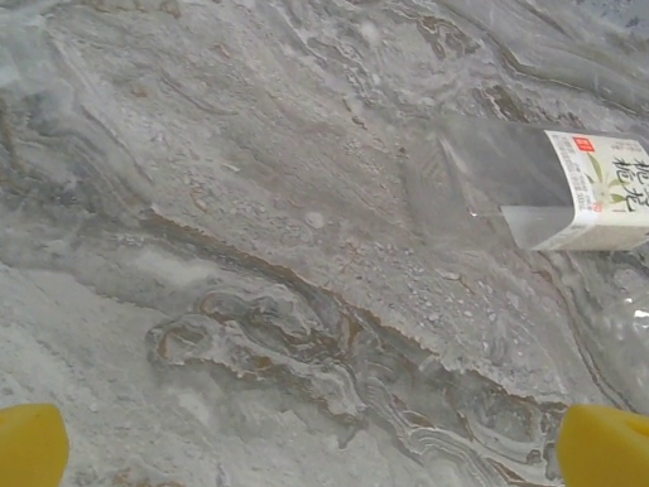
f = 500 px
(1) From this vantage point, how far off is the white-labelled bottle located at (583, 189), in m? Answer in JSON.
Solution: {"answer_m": 0.279}
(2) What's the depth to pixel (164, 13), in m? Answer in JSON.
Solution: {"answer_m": 0.304}
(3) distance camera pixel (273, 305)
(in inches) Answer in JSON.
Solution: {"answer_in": 9.5}
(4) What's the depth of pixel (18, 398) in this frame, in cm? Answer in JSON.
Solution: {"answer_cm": 18.7}
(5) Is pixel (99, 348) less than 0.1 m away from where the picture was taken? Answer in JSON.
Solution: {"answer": false}
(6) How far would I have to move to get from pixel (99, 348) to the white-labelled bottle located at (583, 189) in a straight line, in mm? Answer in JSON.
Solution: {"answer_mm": 261}
